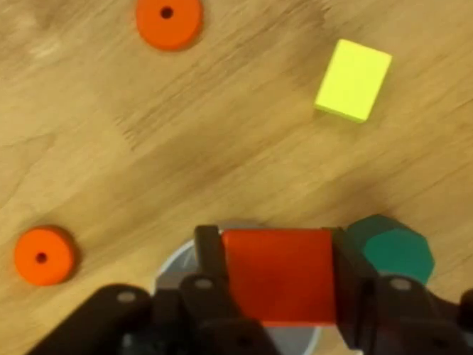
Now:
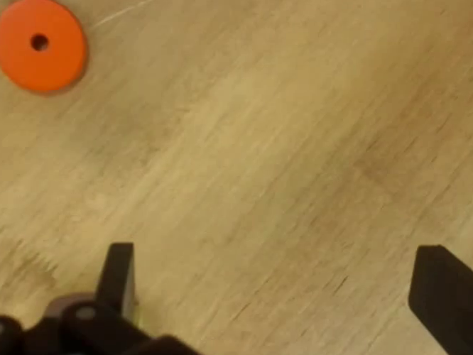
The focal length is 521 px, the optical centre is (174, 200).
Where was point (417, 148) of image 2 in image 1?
out of view
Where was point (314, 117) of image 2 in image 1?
out of view
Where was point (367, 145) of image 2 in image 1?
out of view
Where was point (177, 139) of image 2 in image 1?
out of view
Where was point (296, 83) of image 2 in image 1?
out of view
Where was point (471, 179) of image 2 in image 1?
out of view
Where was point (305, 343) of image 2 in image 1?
out of view
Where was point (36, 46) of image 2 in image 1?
out of view
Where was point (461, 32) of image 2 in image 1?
out of view
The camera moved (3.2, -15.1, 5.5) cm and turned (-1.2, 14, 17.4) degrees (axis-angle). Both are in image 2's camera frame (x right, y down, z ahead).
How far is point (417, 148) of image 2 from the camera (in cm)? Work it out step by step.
Match in image 1: out of view, so can't triangulate
Depth ≈ 26.3 cm
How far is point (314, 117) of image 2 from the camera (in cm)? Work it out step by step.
Match in image 1: out of view, so can't triangulate
Depth ≈ 25.0 cm
